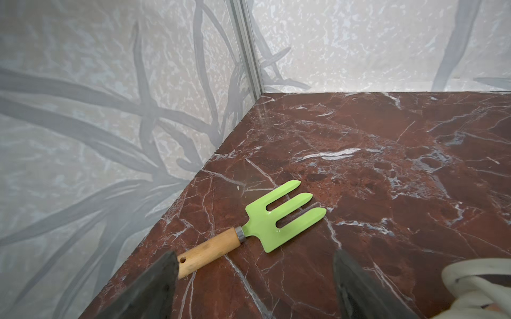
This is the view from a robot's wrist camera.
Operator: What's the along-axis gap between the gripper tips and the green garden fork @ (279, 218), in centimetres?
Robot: About 10.9 centimetres.
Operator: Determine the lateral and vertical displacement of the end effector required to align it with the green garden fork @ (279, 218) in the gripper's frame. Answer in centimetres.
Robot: It's 3.2 centimetres to the right and 7.8 centimetres down in the gripper's frame.
